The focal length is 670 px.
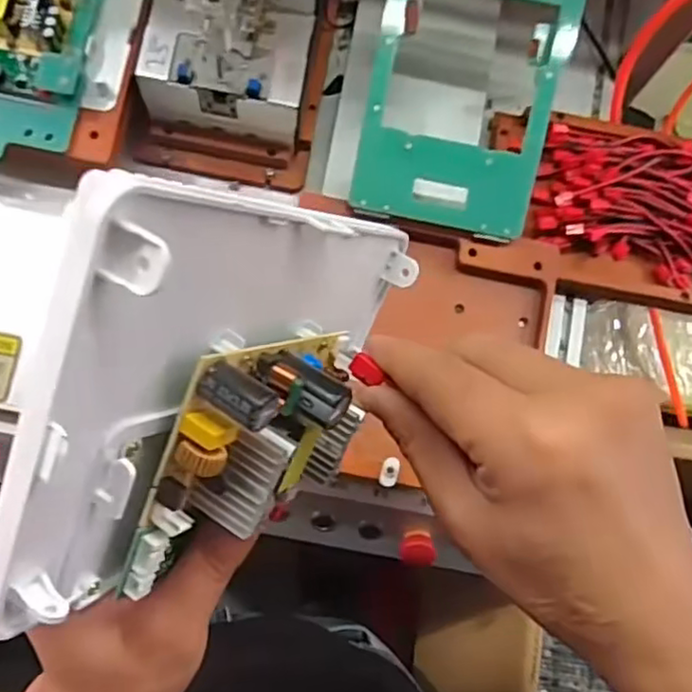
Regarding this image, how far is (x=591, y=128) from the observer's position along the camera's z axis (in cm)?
60.3

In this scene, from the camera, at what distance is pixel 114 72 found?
1.681 ft

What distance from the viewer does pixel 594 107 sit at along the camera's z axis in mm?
634

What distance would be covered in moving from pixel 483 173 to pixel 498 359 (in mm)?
305

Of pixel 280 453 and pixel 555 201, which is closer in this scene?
pixel 280 453

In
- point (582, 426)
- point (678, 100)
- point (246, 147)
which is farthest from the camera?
point (678, 100)

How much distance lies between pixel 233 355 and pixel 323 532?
36.3 centimetres

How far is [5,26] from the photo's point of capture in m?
0.50

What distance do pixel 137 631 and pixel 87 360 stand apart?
0.404 ft

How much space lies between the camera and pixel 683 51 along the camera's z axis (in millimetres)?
713

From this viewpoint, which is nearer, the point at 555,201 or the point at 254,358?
the point at 254,358

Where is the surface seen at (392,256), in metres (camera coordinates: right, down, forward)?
(0.020, -0.038, 0.299)

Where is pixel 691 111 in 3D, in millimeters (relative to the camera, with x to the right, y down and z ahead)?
(385, -257, 806)

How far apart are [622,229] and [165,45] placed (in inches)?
14.97

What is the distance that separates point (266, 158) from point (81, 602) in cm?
43.6

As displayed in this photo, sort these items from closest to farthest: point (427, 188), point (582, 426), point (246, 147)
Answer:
point (582, 426) → point (427, 188) → point (246, 147)

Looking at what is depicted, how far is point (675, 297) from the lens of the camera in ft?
1.87

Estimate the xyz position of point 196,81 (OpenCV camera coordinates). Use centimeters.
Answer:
(-11.1, -19.0, 50.6)

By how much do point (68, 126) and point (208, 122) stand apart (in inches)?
4.14

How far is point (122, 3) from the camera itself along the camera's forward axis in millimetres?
526

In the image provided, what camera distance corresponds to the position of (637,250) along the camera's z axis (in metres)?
0.58

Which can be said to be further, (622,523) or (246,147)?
(246,147)

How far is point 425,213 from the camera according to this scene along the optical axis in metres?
0.51
